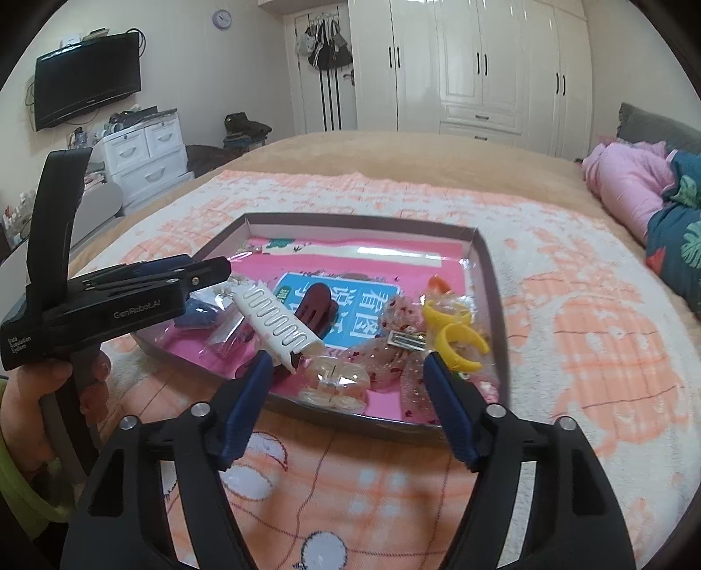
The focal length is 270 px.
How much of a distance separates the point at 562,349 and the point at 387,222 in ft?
0.755

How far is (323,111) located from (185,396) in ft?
11.104

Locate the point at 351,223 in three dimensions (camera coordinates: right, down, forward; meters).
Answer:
(0.004, -0.077, 0.315)

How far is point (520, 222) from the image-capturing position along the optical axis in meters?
0.366

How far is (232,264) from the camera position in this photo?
12.27 inches

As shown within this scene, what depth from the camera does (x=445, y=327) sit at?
0.157m

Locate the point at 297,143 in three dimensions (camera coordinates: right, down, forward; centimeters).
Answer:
(-24.0, -69.2, 113.5)

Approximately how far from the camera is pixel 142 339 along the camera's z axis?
0.565 feet

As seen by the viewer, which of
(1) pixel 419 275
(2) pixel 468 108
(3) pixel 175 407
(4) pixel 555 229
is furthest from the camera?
(2) pixel 468 108

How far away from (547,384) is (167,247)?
0.512m

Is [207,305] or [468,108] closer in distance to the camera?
[207,305]

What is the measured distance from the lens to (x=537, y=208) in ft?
1.385

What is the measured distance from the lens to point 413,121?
2100 millimetres

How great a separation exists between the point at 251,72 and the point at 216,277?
2962 millimetres

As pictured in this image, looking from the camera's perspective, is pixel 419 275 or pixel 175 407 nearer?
pixel 175 407

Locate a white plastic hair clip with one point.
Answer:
(278, 327)

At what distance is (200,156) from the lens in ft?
4.552

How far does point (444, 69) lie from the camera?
1.680 meters
